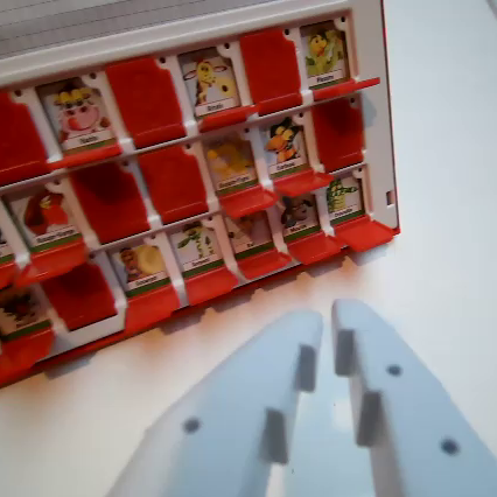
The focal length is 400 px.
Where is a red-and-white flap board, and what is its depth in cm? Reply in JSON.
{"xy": [160, 175], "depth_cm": 20.0}
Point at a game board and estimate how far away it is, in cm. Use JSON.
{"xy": [370, 140], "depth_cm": 23.1}
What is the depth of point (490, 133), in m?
0.31
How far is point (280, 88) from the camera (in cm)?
20.4
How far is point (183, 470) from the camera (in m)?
0.06
